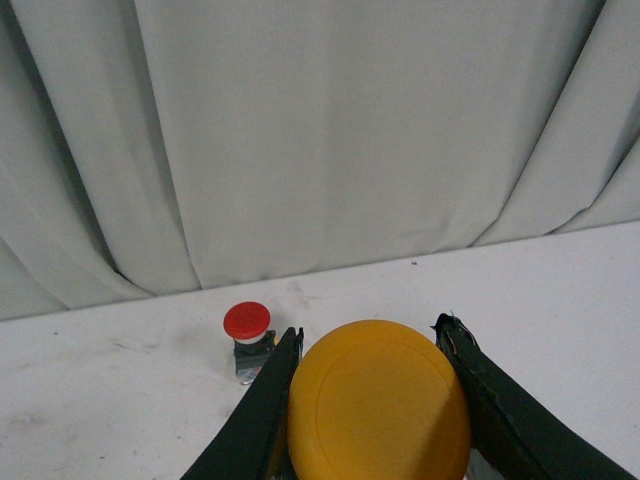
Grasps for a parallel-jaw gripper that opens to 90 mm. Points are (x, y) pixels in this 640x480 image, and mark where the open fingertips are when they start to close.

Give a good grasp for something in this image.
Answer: [[216, 348], [284, 331]]

